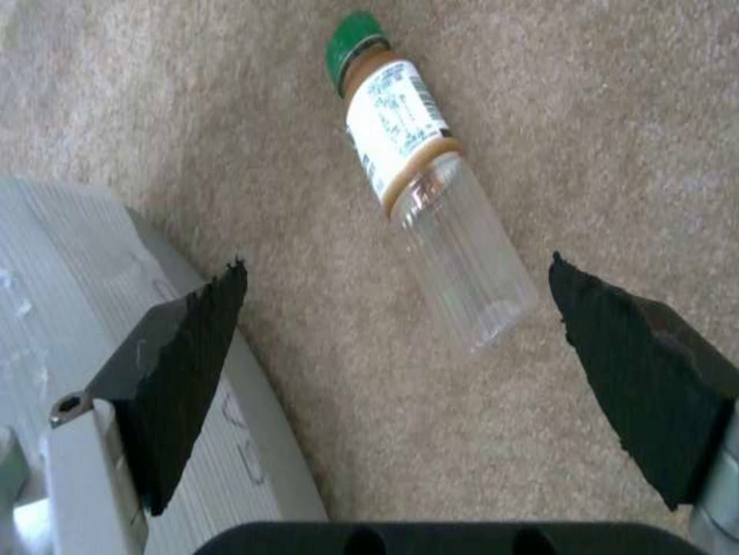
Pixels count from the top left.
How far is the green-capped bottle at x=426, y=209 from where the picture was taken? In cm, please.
21.7
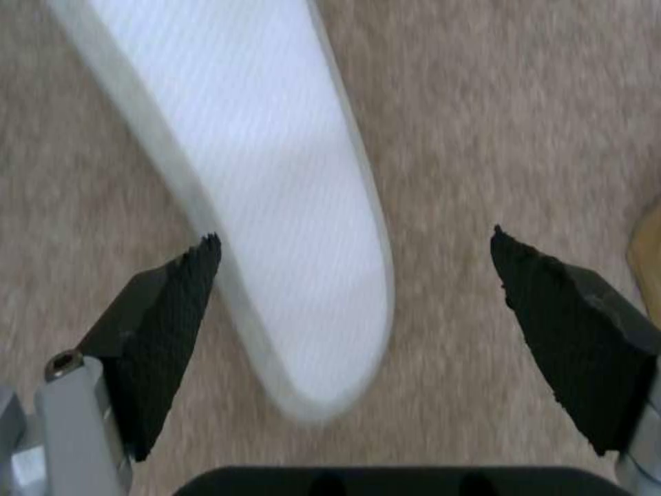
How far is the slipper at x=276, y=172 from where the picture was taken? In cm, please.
15.1
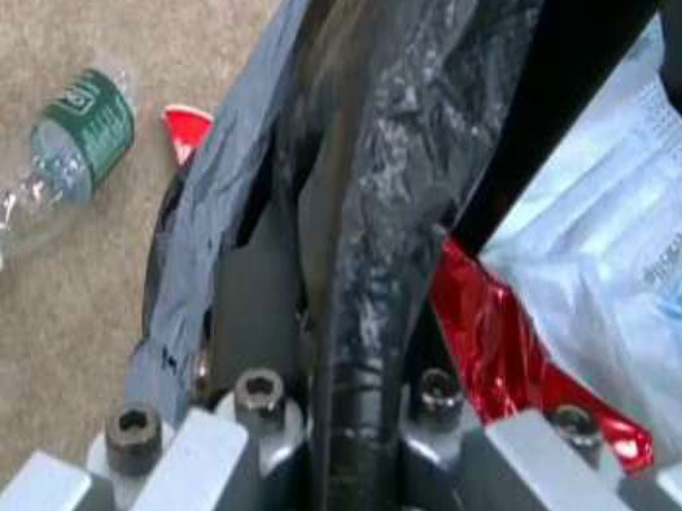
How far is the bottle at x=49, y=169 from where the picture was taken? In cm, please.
42.6
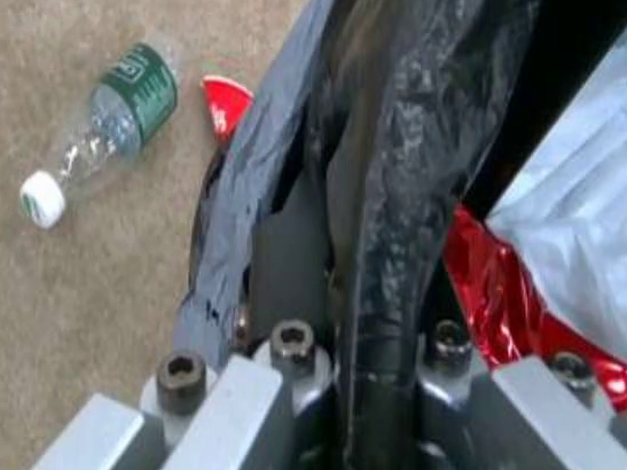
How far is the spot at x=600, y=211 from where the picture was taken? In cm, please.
22.9
